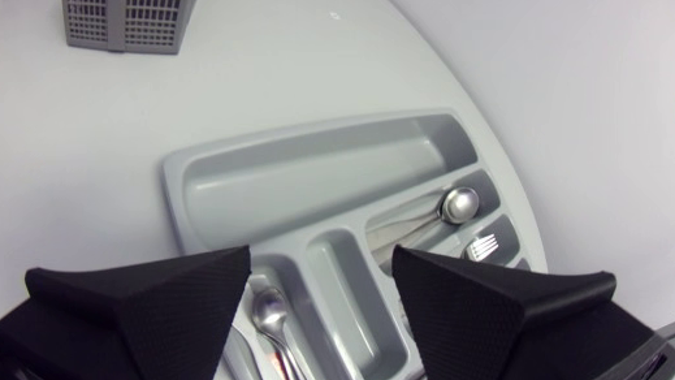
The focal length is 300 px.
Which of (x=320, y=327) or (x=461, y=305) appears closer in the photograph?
(x=461, y=305)

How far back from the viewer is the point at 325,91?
34.8 centimetres

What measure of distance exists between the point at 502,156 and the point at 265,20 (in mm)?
506

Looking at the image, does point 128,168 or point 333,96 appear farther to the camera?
point 333,96

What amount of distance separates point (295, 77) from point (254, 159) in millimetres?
147

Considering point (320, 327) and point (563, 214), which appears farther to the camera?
point (563, 214)

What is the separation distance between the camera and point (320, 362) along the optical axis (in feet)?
0.667

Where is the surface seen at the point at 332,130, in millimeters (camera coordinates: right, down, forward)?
(-4, -53, 260)

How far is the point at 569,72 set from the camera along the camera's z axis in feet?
1.355

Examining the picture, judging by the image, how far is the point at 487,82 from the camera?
1.837ft

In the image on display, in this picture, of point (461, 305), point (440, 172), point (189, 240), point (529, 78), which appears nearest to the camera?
point (461, 305)

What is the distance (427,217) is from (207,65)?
0.986 feet

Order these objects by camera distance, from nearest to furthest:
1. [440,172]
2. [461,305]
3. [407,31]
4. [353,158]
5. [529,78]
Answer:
[461,305]
[353,158]
[440,172]
[529,78]
[407,31]

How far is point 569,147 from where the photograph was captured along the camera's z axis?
463mm

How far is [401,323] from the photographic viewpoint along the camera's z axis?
0.690ft

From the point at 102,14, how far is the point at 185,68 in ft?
0.374

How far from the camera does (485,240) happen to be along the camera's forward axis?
34.8cm

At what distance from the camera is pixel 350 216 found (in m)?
0.229

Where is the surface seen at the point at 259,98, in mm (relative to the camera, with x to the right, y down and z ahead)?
(-82, -96, 293)

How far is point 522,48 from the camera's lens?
1.547ft

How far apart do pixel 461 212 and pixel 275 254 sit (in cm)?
25.1

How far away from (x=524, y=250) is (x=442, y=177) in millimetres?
170

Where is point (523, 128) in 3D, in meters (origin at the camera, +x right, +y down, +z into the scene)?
(0.398, -0.126, 0.532)
